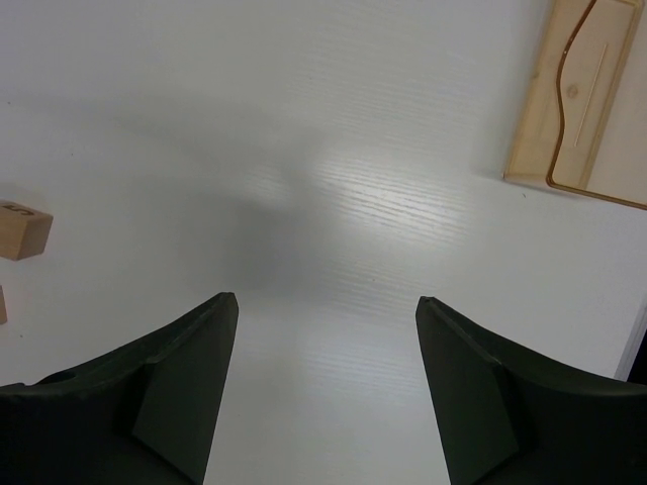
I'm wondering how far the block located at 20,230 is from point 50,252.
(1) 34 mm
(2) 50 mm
(1) 34 mm
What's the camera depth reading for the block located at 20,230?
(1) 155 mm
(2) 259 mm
(2) 259 mm
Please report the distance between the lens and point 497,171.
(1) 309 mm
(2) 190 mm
(1) 309 mm
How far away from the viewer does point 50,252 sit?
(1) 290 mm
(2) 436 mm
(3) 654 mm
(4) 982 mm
(1) 290 mm
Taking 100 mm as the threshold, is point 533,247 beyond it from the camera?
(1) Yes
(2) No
(1) Yes
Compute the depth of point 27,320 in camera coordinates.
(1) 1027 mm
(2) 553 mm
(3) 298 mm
(3) 298 mm
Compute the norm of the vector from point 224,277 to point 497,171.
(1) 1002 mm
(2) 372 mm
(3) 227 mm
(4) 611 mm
(3) 227 mm
